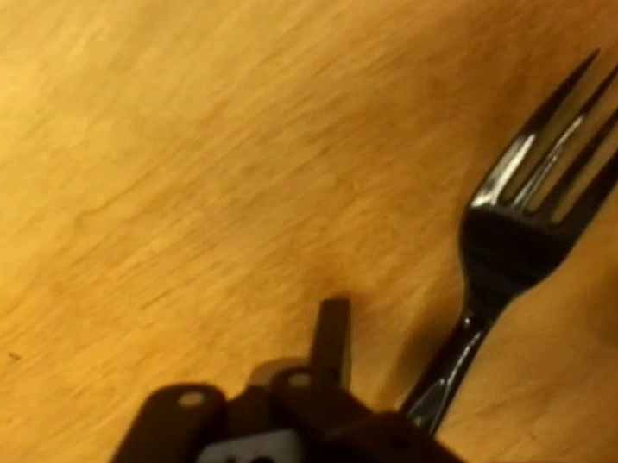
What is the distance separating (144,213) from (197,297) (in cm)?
2.5

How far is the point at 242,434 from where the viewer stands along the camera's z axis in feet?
0.367

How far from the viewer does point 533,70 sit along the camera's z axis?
0.146 meters

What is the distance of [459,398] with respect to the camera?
0.551 feet

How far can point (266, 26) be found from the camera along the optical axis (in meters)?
0.149

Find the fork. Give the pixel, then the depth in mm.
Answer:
(509,247), 150 mm

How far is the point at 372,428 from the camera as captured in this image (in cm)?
9.5

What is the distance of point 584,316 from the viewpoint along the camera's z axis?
0.159m

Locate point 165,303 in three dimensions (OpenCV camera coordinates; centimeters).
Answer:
(-3.6, 1.9, 16.8)

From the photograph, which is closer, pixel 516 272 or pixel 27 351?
pixel 516 272

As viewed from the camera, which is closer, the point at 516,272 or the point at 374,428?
the point at 374,428

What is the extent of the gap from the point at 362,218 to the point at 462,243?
0.083 ft

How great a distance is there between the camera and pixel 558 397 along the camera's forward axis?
0.165 metres

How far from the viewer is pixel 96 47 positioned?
154mm

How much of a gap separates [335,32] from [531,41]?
4.5 cm

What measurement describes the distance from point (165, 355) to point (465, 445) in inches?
3.37

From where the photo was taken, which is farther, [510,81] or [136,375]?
[136,375]

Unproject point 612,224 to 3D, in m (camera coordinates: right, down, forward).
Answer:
(0.076, -0.002, 0.153)
